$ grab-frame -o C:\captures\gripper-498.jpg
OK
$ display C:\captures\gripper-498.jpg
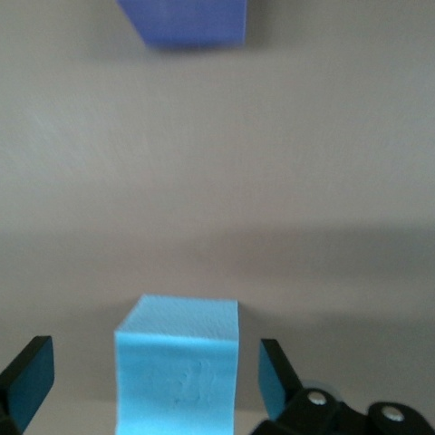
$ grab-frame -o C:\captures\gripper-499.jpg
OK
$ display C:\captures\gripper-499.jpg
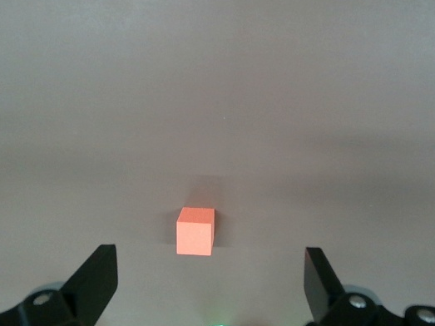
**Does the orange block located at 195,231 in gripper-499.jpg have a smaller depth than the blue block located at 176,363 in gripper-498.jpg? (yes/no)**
No.

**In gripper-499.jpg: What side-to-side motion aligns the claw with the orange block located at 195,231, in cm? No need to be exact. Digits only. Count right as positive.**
-5

